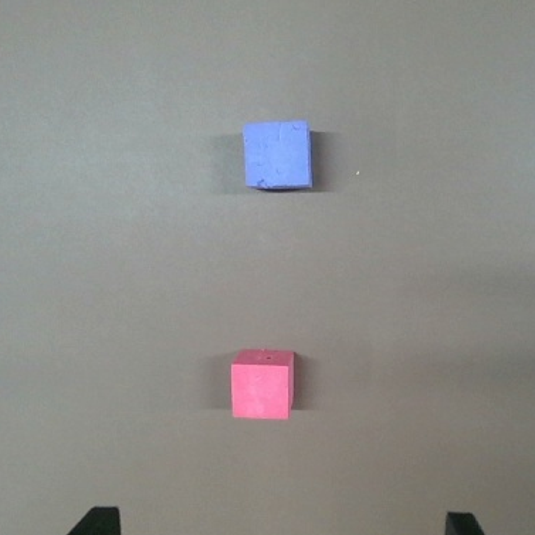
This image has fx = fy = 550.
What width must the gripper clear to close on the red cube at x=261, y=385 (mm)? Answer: Roughly 67 millimeters.
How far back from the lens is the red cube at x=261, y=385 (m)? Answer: Close to 0.571 meters.
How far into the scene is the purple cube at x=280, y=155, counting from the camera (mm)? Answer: About 521 millimeters from the camera.
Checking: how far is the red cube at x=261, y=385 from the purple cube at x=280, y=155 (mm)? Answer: Roughly 229 millimeters.
